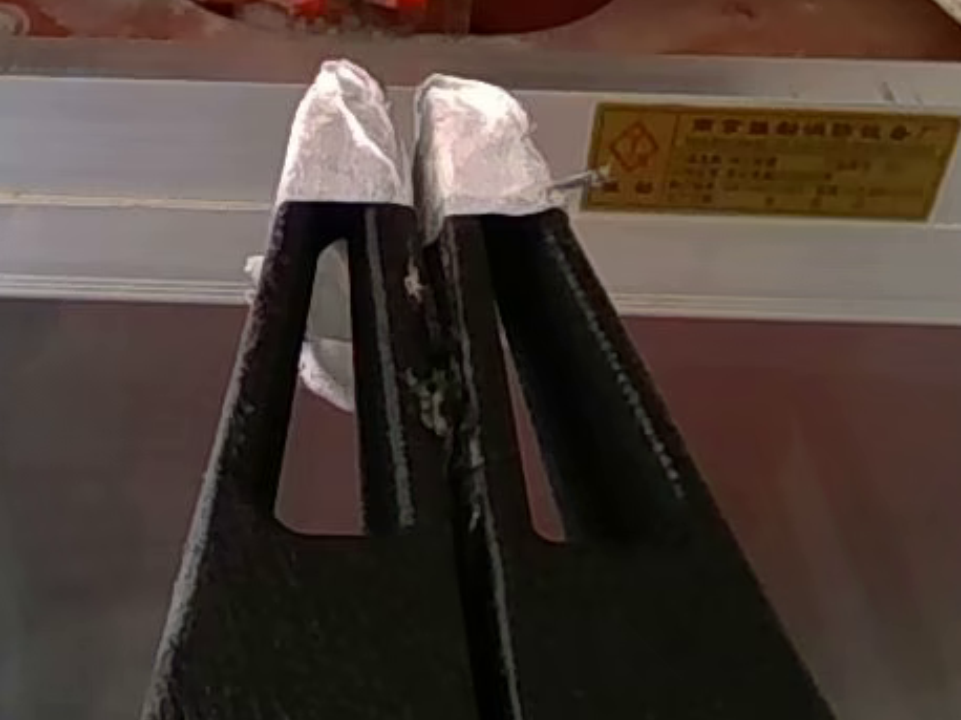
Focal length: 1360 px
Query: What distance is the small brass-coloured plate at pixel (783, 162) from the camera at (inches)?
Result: 13.9 inches
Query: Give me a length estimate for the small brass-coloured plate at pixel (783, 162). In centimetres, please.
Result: 9.2 centimetres
